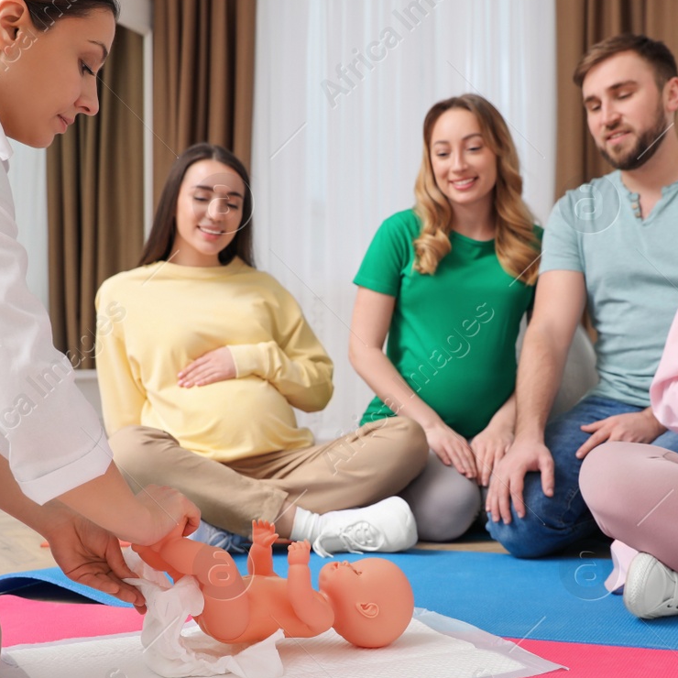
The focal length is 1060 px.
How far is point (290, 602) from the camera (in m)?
1.309
